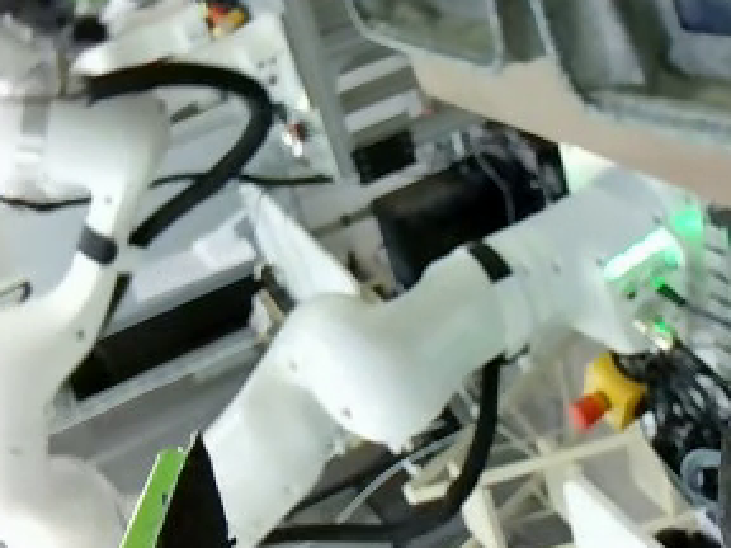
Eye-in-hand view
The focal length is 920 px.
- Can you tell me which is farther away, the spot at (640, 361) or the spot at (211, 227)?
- the spot at (211, 227)
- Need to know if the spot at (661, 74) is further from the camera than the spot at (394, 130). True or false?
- false
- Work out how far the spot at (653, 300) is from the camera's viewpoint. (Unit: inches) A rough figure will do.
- ~36 inches
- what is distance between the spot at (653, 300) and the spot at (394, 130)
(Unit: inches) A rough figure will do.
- ~55 inches
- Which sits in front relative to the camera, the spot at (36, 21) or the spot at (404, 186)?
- the spot at (36, 21)
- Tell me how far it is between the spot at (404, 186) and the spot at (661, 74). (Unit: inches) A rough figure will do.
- ~101 inches
